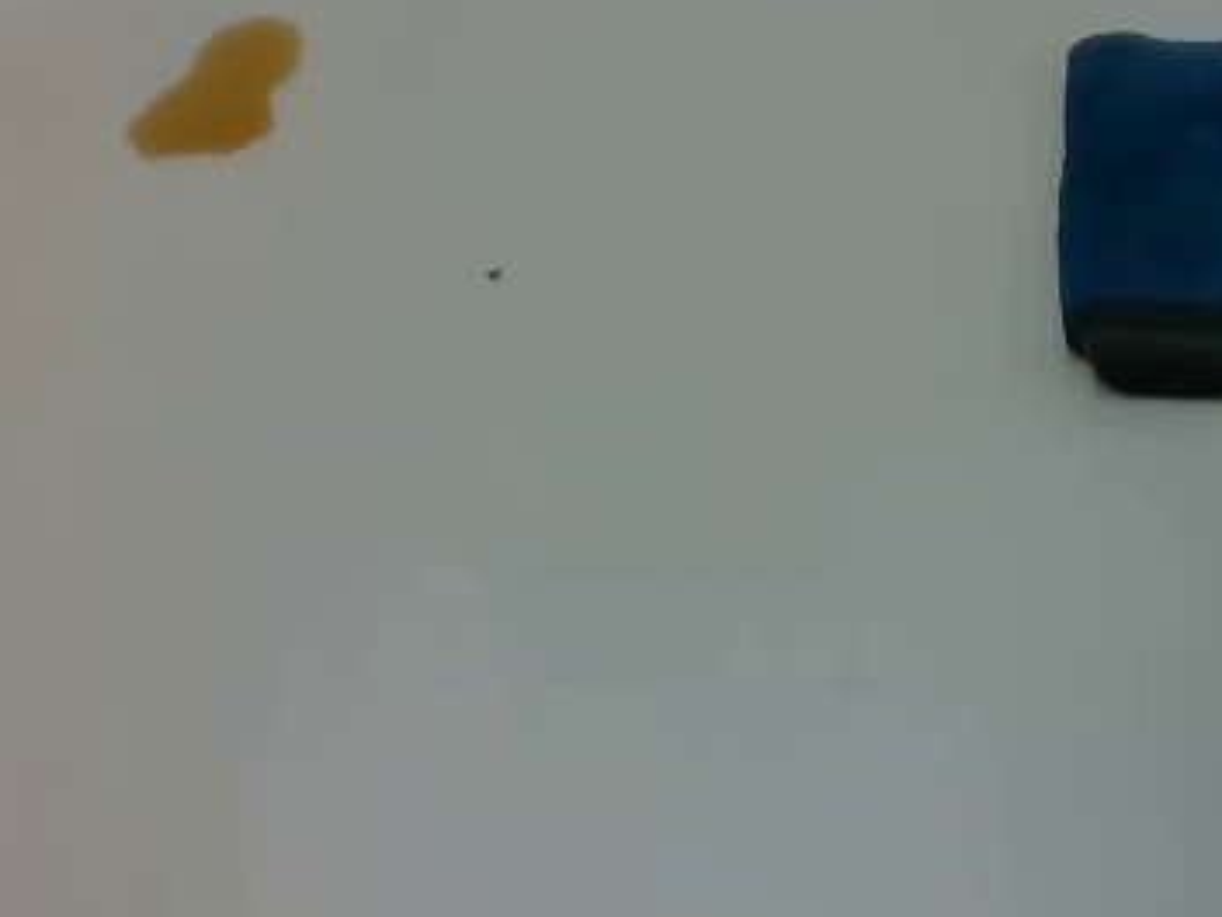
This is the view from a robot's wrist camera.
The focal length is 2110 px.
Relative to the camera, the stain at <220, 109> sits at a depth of 63.4 cm.
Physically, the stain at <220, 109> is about 5.7 cm in length.
